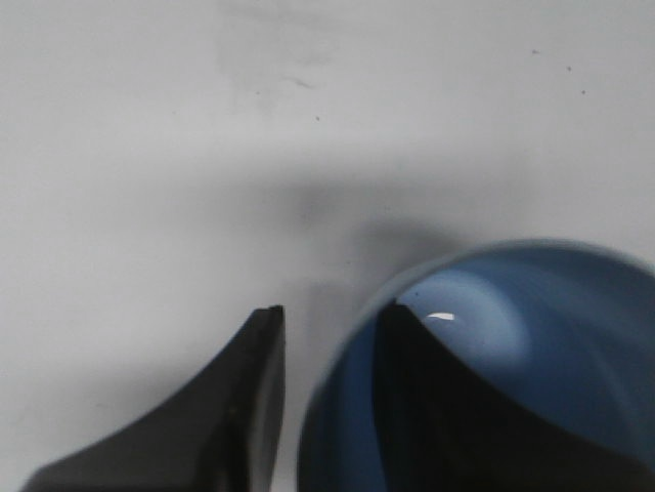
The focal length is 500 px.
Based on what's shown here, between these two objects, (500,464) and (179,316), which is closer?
(500,464)

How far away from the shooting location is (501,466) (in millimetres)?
60

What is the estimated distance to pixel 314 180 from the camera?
0.528 ft

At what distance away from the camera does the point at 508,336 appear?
0.164 m

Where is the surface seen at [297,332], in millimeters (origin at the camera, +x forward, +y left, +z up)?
(160, 10, -35)

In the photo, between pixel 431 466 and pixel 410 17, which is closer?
pixel 431 466

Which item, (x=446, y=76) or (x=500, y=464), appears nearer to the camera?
(x=500, y=464)

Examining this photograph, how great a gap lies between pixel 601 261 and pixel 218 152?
0.130m

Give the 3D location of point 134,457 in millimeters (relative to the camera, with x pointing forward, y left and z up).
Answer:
(62, 24, -28)

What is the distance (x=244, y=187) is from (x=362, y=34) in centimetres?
6.3

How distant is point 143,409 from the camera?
6.12 inches

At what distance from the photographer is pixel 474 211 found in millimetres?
165

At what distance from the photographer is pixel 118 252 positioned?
0.512 feet

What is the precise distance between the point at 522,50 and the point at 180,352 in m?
0.147

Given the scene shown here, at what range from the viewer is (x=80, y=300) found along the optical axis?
155mm

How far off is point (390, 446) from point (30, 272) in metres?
0.120

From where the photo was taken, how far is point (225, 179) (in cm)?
15.9

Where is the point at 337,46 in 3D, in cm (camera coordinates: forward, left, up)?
(16.2, -0.3, 5.7)

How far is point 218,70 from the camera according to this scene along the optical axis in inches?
6.28

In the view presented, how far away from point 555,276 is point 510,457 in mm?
116

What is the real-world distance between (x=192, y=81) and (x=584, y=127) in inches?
5.07
